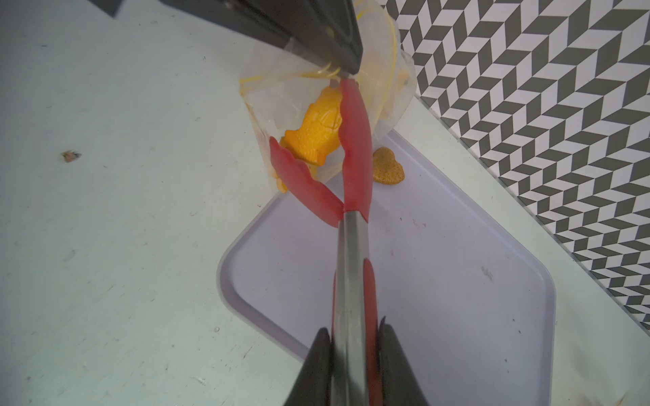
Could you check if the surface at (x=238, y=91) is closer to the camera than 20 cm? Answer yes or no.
no

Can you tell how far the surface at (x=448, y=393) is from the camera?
24.1 cm

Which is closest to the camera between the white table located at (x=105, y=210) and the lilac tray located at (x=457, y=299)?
the white table

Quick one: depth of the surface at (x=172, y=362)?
16.7 cm

